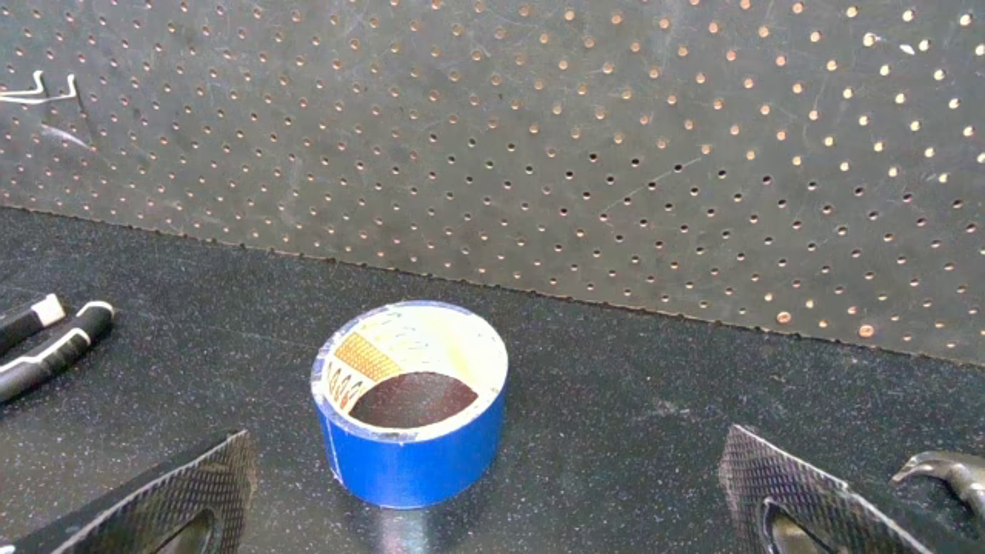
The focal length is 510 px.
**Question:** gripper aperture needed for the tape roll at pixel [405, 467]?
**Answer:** 0.080 meters

